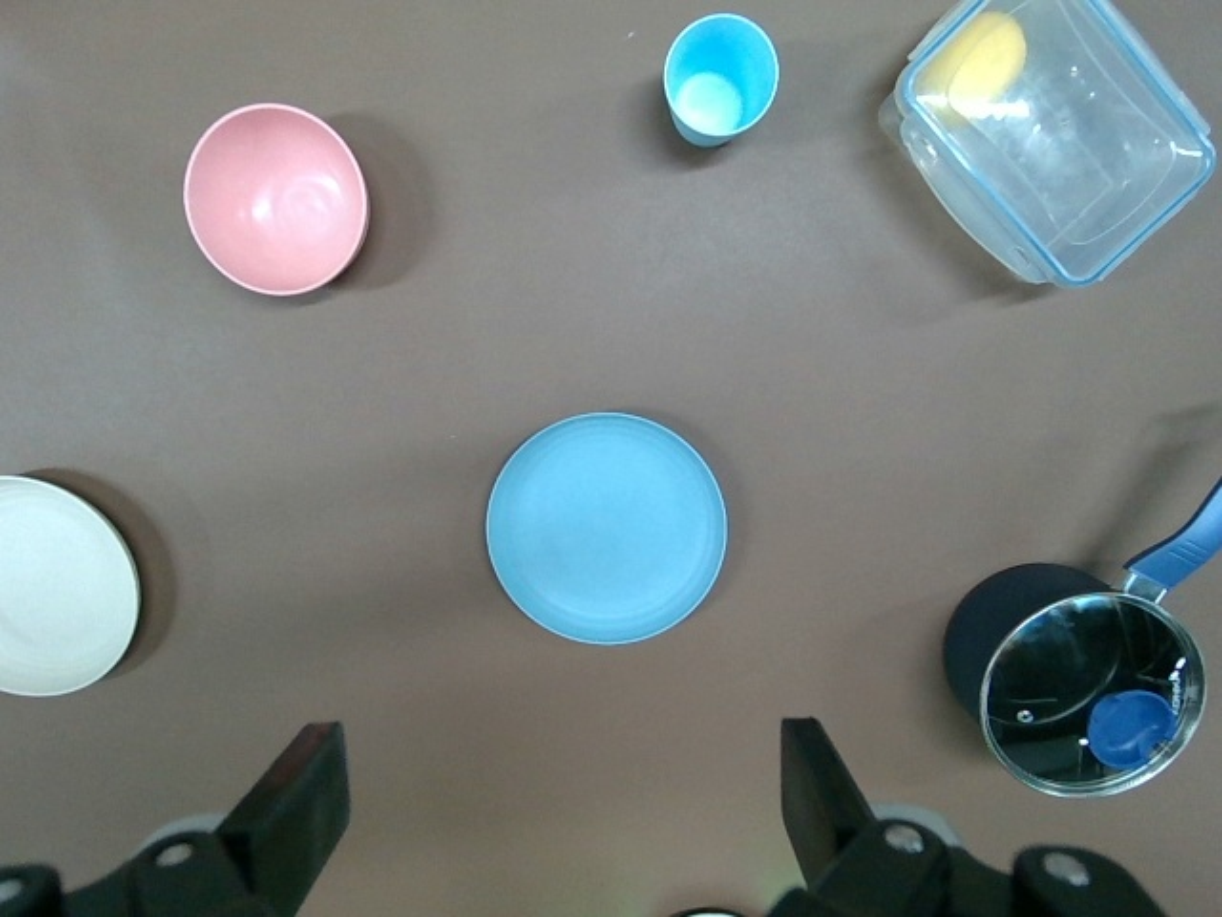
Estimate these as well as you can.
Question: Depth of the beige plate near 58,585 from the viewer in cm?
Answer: 63.8

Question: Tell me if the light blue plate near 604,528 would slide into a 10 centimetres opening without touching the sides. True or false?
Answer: false

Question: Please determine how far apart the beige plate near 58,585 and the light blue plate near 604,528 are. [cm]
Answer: 47.9

